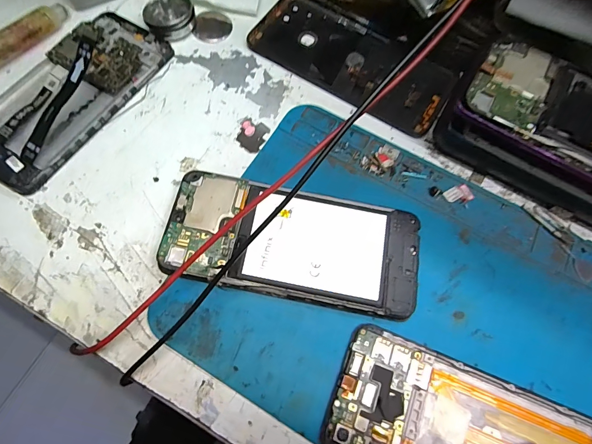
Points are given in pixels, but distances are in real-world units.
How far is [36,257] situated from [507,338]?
297 mm

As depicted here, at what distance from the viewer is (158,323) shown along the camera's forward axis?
8.11 inches

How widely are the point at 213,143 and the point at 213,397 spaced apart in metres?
0.168

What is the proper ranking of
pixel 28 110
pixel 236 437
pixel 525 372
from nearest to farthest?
pixel 236 437 < pixel 525 372 < pixel 28 110

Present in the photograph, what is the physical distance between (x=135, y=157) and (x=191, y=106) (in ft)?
0.189

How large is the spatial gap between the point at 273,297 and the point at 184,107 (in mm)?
159

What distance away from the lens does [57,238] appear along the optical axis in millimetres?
221

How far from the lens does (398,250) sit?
0.740 ft

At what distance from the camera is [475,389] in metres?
0.202

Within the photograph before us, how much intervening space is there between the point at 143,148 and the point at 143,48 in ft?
0.291

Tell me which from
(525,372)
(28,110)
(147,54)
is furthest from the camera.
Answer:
(147,54)

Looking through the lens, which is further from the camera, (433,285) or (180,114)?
(180,114)

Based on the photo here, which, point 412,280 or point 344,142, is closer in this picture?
point 412,280

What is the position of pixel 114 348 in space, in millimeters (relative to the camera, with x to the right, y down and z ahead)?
(-106, 74, 200)

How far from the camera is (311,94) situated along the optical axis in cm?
27.8

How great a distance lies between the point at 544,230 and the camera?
0.247 metres

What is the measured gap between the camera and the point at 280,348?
0.680ft

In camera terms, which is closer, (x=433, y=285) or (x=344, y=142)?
(x=433, y=285)

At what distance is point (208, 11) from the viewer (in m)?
0.296

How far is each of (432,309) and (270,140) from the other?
0.159 meters

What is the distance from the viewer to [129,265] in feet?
0.713

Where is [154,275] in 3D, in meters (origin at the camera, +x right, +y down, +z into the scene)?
(-0.089, 0.034, 0.218)

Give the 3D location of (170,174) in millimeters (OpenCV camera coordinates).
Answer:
(-88, -33, 243)
